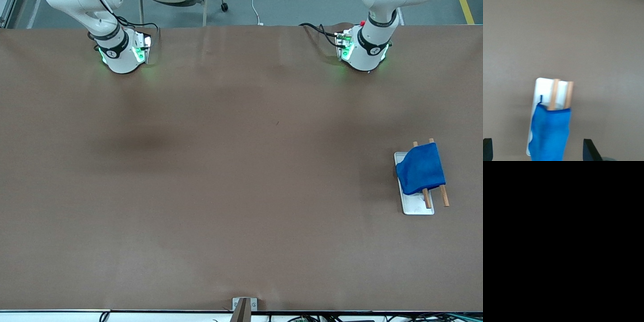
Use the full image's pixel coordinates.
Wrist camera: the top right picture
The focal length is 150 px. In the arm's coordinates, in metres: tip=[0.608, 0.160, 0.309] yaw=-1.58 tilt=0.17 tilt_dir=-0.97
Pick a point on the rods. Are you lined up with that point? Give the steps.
Rods: at (569, 95)
Where the gripper would land: (530, 111)
Gap right in the picture ≈ 0.095 m
Gap up in the picture ≈ 0.049 m
Picture right, in the arm's axes = (cos(yaw), sin(yaw)) = (cos(-1.58), sin(-1.58)) = (-0.009, -1.000)
Picture up, in the arm's axes = (-sin(yaw), cos(yaw)) = (1.000, -0.009)
Move = gap right × picture right + gap up × picture up = 0.095 × (-0.009, -1.000) + 0.049 × (1.000, -0.009) = (0.048, -0.095) m
New position = tip + move = (0.608, 0.160) + (0.048, -0.095) = (0.656, 0.065) m
Length of the move = √(0.048² + (-0.095)²) = 0.106 m
Lined up (within 0.02 m)? 0.106 ≥ 0.02, so no
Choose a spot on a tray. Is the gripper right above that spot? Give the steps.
Tray: at (543, 88)
Where the gripper would land: (530, 111)
Gap right in the picture ≈ 0.042 m
Gap up in the picture ≈ 0.069 m
Picture right, in the arm's axes = (cos(yaw), sin(yaw)) = (cos(-1.58), sin(-1.58)) = (-0.009, -1.000)
Picture up, in the arm's axes = (-sin(yaw), cos(yaw)) = (1.000, -0.009)
Move = gap right × picture right + gap up × picture up = 0.042 × (-0.009, -1.000) + 0.069 × (1.000, -0.009) = (0.069, -0.043) m
New position = tip + move = (0.608, 0.160) + (0.069, -0.043) = (0.677, 0.117) m
Length of the move = √(0.069² + (-0.043)²) = 0.081 m
Lined up (within 0.02 m)? 0.081 ≥ 0.02, so no
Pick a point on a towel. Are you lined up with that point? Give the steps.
Towel: at (550, 140)
Where the gripper would land: (530, 111)
Gap right in the picture ≈ 0.041 m
Gap up in the picture ≈ -0.054 m
Picture right, in the arm's axes = (cos(yaw), sin(yaw)) = (cos(-1.58), sin(-1.58)) = (-0.009, -1.000)
Picture up, in the arm's axes = (-sin(yaw), cos(yaw)) = (1.000, -0.009)
Move = gap right × picture right + gap up × picture up = 0.041 × (-0.009, -1.000) + (-0.054) × (1.000, -0.009) = (-0.054, -0.041) m
New position = tip + move = (0.608, 0.160) + (-0.054, -0.041) = (0.554, 0.119) m
Length of the move = √((-0.054)² + (-0.041)²) = 0.068 m
Lined up (within 0.02 m)? 0.068 ≥ 0.02, so no
